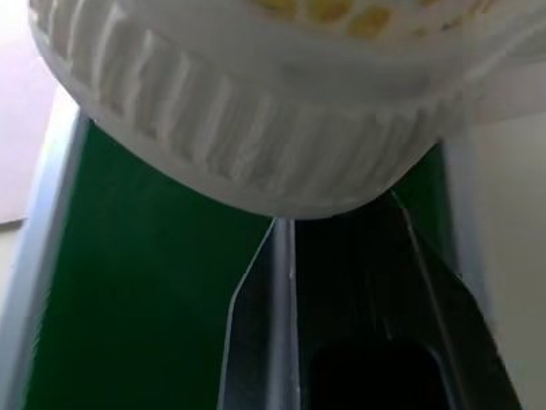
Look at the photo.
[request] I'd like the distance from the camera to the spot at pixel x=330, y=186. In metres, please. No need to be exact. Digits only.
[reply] 0.06
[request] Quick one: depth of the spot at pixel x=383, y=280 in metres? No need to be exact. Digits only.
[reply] 0.06
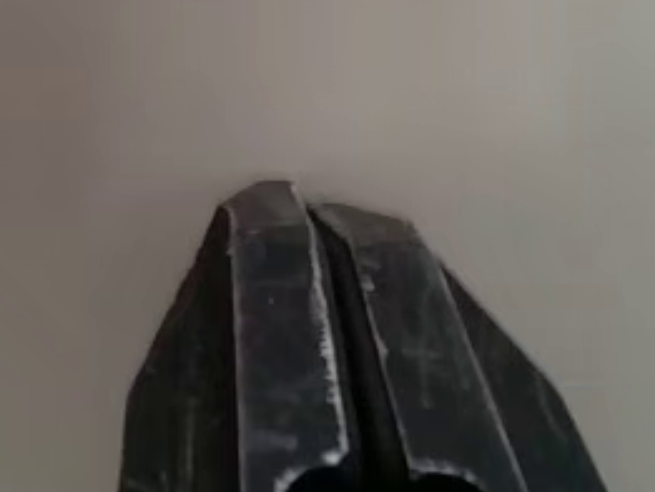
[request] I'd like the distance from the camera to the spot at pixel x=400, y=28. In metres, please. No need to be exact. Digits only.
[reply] 0.11
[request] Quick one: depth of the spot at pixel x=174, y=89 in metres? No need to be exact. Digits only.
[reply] 0.11
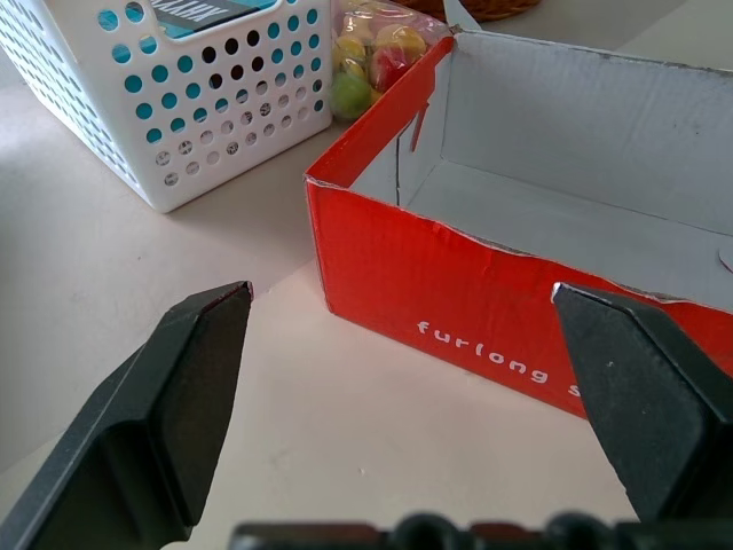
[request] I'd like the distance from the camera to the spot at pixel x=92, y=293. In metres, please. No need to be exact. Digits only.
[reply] 0.24
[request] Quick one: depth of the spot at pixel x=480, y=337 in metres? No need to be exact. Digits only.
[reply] 0.18
